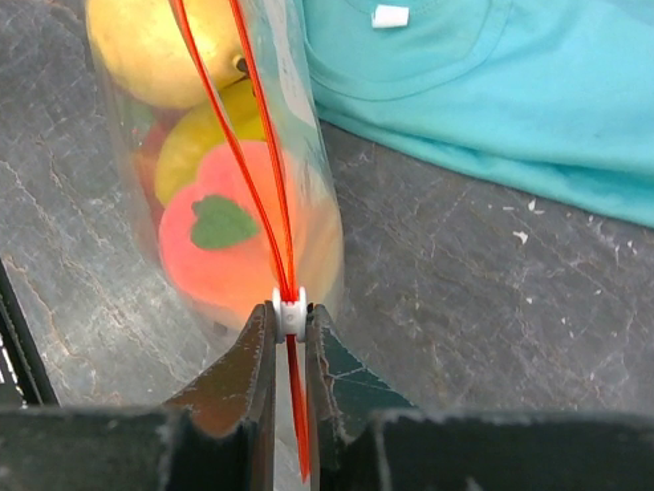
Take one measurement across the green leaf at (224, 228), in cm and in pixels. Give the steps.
Actual size ≈ 1.9 cm
Opposite edges: (224, 198), (224, 247)
Apparent size = 247 − 198 = 49 px
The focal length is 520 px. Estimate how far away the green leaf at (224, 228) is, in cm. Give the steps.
Depth = focal length × actual size / apparent size = 520 × 1.9 / 49 = 20.2 cm
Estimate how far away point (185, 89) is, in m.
0.231
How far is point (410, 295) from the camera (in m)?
0.369
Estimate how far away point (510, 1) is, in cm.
37.5
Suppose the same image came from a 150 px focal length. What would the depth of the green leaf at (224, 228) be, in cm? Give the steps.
Depth = focal length × actual size / apparent size = 150 × 1.9 / 49 = 5.8 cm
